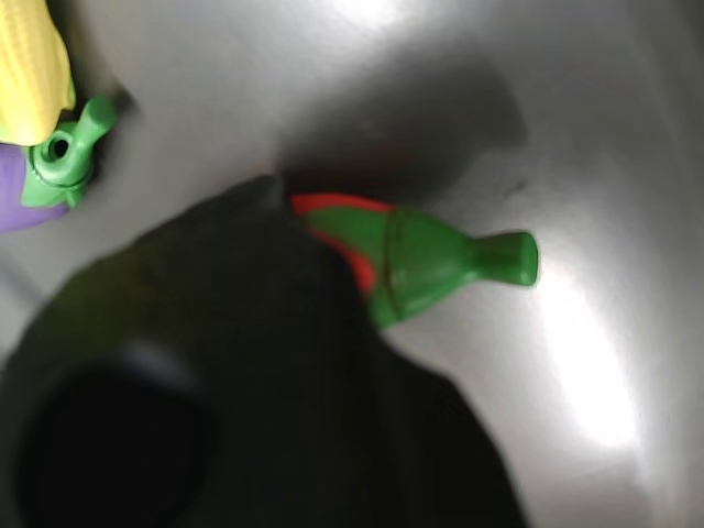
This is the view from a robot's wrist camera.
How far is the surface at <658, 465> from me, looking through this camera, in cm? It's about 14.9 centimetres away.
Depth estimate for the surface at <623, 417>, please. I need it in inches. Approximately 5.5 inches.
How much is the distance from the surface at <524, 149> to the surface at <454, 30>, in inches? I'd say 1.3 inches.
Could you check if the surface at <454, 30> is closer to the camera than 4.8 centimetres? no
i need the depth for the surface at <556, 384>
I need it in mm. About 137 millimetres from the camera.
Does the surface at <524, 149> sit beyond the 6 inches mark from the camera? no
